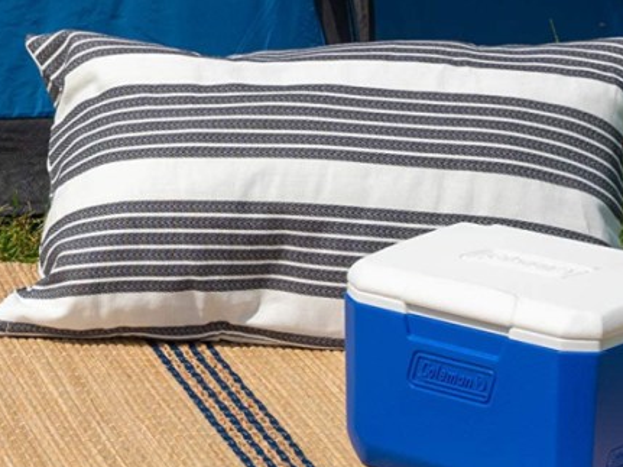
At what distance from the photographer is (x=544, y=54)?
3175 mm

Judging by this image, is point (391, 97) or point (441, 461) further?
point (391, 97)

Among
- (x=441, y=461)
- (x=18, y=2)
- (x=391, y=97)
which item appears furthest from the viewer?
(x=18, y=2)

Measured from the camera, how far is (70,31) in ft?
11.1

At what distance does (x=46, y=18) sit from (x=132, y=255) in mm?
871

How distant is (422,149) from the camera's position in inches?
120

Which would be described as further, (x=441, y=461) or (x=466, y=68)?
(x=466, y=68)

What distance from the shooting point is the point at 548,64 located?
3140 mm

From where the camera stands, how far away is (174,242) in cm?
300

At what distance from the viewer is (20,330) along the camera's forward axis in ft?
10.3

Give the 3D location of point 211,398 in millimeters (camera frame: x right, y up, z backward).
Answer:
(-150, -248, -2930)

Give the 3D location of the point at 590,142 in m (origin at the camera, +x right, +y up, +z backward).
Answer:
(0.43, 0.14, -3.07)

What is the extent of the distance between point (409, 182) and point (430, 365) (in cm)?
53

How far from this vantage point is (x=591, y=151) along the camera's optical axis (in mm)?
3064

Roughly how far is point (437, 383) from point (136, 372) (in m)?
0.62

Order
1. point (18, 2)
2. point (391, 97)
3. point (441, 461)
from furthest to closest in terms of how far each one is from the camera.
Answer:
1. point (18, 2)
2. point (391, 97)
3. point (441, 461)

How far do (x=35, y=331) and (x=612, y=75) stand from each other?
39.8 inches

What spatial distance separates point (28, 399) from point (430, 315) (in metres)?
0.70

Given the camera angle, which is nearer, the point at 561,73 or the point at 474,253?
the point at 474,253

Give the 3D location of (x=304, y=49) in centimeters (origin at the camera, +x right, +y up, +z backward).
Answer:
(-1, 31, -329)

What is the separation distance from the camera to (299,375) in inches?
119

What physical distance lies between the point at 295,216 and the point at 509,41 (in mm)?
1274

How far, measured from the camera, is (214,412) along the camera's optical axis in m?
2.88
